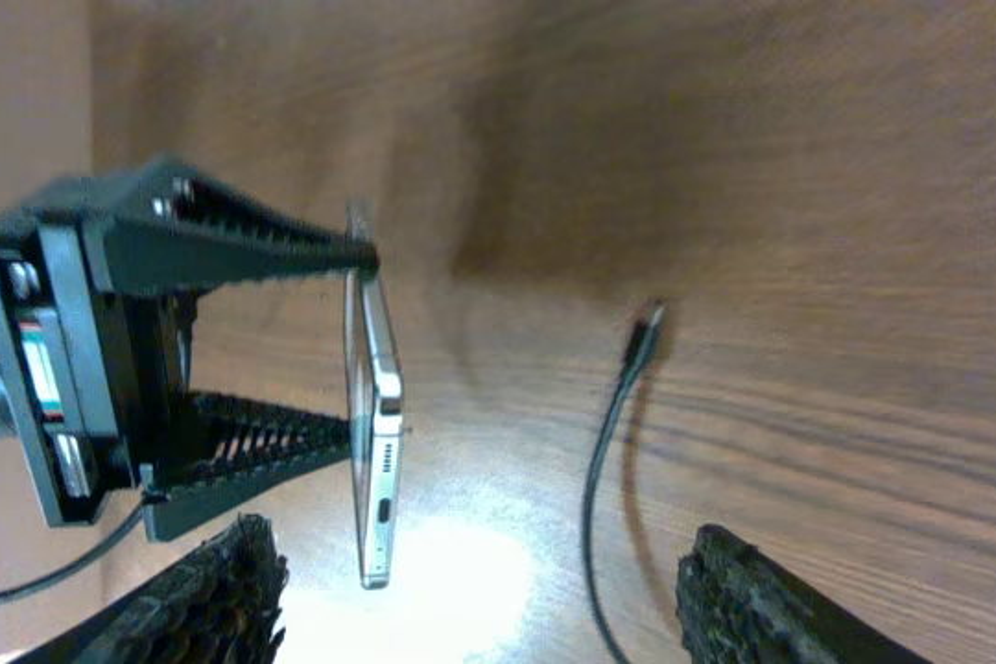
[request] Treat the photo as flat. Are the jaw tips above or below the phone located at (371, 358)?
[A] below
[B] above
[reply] A
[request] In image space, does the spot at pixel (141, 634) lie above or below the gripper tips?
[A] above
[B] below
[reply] B
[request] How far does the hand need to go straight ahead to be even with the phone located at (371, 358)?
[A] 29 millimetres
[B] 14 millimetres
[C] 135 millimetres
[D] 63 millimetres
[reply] D
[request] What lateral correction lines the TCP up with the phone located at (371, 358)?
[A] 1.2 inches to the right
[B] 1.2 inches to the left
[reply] B
